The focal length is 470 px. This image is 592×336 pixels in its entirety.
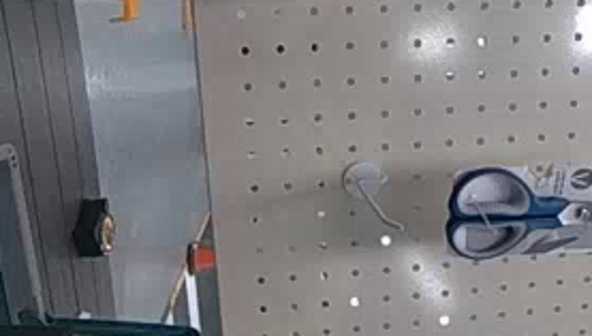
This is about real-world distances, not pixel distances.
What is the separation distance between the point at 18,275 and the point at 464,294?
377 mm

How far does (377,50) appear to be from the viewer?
389 millimetres

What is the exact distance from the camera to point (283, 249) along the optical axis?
0.419 meters

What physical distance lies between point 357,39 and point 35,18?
514 millimetres

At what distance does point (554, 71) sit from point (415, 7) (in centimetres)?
13.8

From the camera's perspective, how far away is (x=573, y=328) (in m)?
0.461

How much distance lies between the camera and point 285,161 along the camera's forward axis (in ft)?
1.321

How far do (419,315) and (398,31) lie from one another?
26.5 centimetres

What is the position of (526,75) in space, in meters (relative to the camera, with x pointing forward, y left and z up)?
(0.403, -0.202, 0.081)

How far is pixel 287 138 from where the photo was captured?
15.68 inches

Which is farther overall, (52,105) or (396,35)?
(52,105)

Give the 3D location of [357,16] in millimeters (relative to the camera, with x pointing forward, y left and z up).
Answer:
(382, -51, 126)

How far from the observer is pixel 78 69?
794 mm

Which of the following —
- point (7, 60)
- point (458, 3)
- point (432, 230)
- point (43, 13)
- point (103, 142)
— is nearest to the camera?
point (458, 3)

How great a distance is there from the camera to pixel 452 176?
1.367 feet

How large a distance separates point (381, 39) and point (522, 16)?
0.124 m

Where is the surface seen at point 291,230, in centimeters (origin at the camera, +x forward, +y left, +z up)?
(41.6, 0.4, -5.5)

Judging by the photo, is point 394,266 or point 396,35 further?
point 394,266

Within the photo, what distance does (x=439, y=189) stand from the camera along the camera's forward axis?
1.373ft

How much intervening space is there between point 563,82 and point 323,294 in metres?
0.287

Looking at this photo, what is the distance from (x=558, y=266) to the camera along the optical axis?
0.445 m

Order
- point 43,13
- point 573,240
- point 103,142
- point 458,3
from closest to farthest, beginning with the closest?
point 573,240 → point 458,3 → point 43,13 → point 103,142

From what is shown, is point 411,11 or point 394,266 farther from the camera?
point 394,266
